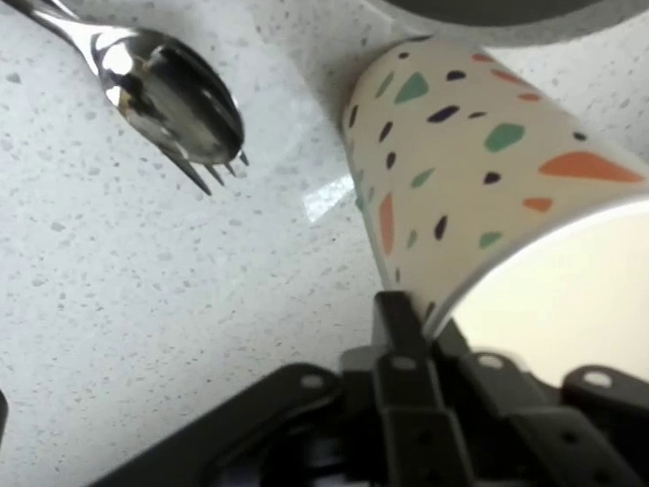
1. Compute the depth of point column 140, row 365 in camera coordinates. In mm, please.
300 millimetres.
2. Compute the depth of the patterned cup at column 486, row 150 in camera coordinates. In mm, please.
161 millimetres.
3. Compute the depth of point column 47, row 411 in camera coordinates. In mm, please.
307 millimetres.
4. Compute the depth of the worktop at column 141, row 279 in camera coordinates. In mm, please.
265 millimetres.
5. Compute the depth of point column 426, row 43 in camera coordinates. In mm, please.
213 millimetres.
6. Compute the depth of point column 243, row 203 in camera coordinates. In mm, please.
250 millimetres.
